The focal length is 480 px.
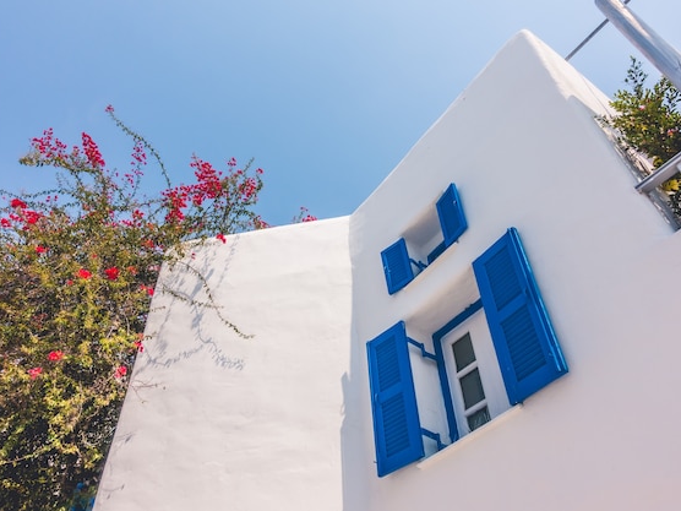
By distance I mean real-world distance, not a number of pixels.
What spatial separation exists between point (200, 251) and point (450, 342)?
3952mm

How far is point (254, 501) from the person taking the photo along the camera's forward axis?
4.43 m

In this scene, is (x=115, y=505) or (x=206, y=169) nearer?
(x=115, y=505)

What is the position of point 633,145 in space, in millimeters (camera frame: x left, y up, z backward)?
(-2421, 910, -3927)

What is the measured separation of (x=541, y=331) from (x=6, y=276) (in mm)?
5785

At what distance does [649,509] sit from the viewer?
8.27ft

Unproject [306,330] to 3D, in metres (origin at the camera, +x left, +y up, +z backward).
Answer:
(0.40, -0.90, -5.74)

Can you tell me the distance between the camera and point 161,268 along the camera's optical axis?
22.6 feet

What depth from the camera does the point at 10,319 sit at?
5.39 m

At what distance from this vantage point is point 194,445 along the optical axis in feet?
16.4

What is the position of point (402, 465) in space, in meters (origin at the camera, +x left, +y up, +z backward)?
(-0.52, -1.74, -3.96)

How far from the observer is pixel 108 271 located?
19.1 ft

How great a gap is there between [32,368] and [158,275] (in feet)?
7.04

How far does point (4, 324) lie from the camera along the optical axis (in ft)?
17.5

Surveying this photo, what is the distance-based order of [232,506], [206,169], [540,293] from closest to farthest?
1. [540,293]
2. [232,506]
3. [206,169]

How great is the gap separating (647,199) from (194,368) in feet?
16.0

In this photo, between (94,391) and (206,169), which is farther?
(206,169)

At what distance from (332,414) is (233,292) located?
231 centimetres

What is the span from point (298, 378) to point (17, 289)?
11.2 ft

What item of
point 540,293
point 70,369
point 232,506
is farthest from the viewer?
point 70,369

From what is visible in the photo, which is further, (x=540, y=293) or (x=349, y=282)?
(x=349, y=282)

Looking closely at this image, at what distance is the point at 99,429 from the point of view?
556 centimetres

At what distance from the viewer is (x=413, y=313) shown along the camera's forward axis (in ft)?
16.2
